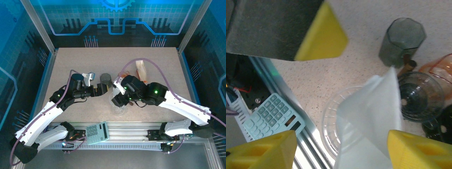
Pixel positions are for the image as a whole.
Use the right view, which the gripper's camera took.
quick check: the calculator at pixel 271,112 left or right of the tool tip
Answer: Left
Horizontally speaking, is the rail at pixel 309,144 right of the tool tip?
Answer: No
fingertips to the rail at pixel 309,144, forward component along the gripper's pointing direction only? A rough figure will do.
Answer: 18 cm
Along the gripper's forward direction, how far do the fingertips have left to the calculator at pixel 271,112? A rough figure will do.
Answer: 22 cm
